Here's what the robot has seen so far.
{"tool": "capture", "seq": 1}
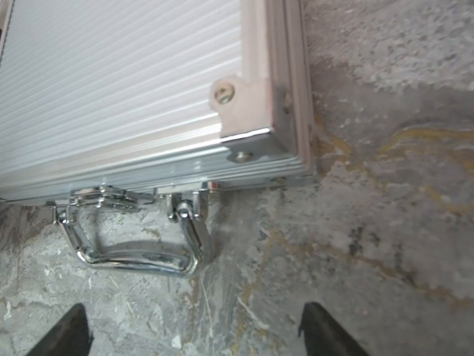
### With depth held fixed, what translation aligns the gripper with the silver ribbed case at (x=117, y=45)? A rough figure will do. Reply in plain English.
4 cm left and 7 cm up to line up with the silver ribbed case at (x=117, y=45).

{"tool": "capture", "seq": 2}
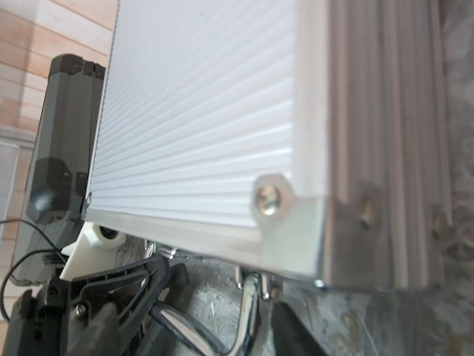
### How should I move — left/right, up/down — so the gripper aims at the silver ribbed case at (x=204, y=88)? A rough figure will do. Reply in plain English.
0 cm right and 7 cm up to line up with the silver ribbed case at (x=204, y=88).

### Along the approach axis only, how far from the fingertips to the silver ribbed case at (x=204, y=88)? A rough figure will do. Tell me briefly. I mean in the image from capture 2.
Approximately 3 cm.

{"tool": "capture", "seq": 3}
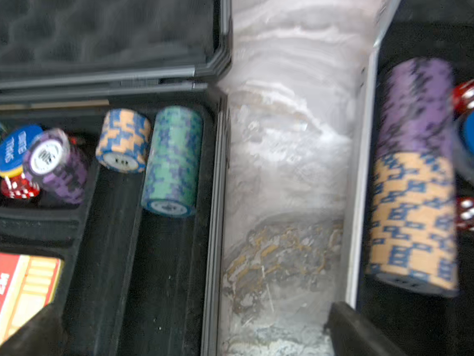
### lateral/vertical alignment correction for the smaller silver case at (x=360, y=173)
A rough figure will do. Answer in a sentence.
It needs 10 cm right and 0 cm up.

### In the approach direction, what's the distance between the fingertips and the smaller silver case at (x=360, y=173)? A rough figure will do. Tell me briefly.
About 10 cm.

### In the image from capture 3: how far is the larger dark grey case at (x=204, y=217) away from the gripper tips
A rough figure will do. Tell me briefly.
Estimated at 9 cm.

